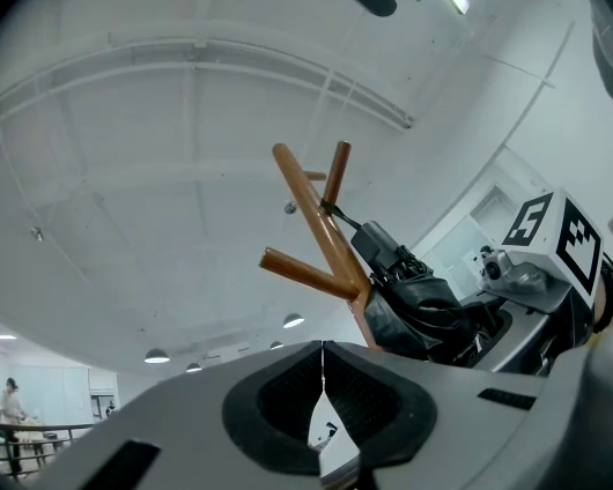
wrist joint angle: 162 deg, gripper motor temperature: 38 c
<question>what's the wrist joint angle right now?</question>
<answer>162 degrees</answer>
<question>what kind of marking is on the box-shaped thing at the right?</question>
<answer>it has black and white square marker patterns on its faces.</answer>
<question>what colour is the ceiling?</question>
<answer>the ceiling is white.</answer>
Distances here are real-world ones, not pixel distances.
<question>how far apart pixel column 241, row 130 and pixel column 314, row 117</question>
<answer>87 centimetres</answer>
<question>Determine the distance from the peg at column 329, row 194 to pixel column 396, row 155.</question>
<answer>295 centimetres</answer>
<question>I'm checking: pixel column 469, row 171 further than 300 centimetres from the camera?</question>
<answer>no</answer>
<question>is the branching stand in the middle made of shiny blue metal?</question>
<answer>no, it's brown and looks like wood.</answer>
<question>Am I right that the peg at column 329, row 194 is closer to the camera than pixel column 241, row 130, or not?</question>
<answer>yes</answer>
